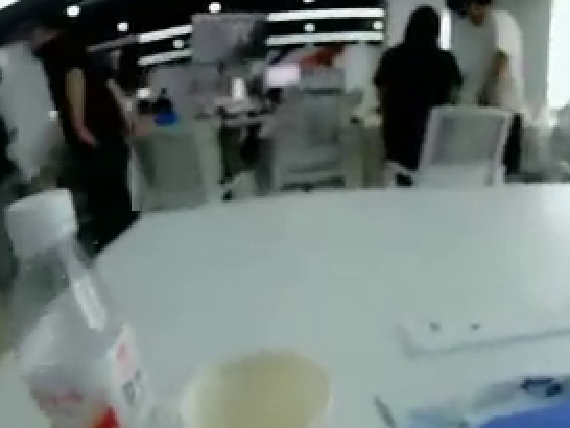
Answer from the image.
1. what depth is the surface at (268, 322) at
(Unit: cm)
40.9
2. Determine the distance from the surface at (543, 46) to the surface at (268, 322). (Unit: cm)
462.4
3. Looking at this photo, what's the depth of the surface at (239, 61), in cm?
309.9
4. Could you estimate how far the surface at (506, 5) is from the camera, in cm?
452.4
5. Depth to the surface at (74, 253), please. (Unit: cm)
18.3
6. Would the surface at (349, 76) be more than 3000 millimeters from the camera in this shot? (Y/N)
Y
